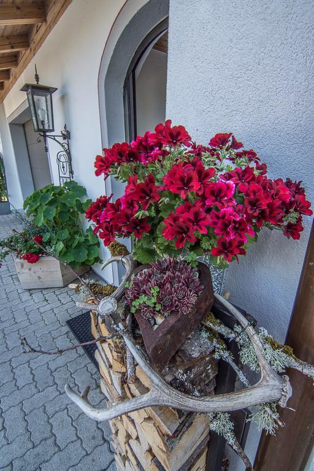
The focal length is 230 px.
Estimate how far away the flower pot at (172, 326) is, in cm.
61.9
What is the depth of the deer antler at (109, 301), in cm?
75.1
